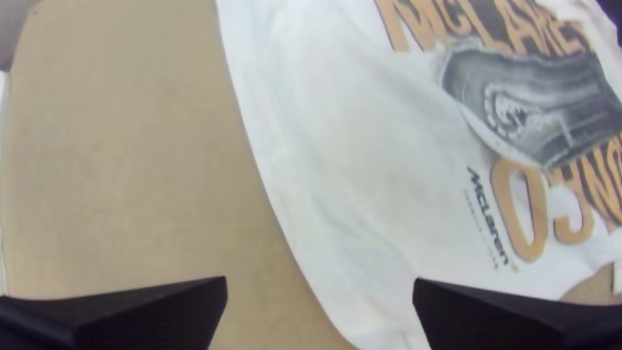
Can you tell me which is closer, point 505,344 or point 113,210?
point 505,344

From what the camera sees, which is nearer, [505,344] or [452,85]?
[505,344]

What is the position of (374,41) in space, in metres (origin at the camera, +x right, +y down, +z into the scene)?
(0.059, -0.128, 0.277)

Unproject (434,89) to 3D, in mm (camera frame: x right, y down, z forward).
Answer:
(113, -82, 270)

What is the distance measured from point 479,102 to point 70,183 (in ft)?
1.304

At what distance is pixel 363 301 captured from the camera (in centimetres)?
22.2

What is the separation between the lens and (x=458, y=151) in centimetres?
25.6

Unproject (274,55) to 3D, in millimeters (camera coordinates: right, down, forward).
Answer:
(-33, -108, 268)

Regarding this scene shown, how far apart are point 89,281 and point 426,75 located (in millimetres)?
357

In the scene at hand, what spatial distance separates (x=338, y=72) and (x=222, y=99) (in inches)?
4.02

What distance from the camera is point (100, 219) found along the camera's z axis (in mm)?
227

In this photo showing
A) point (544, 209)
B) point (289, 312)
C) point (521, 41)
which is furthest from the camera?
point (521, 41)

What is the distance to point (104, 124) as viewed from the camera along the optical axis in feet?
0.814

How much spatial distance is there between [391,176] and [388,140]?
3.1 cm

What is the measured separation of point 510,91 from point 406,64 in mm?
121

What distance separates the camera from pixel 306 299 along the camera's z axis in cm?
22.1

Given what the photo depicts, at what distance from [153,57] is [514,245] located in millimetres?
384

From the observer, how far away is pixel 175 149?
0.245 metres

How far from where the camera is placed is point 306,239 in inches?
9.11

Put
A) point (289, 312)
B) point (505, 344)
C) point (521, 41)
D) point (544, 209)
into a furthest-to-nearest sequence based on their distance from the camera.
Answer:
1. point (521, 41)
2. point (544, 209)
3. point (289, 312)
4. point (505, 344)

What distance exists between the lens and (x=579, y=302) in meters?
0.226

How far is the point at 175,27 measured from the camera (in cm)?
27.7

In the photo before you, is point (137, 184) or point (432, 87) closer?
point (137, 184)
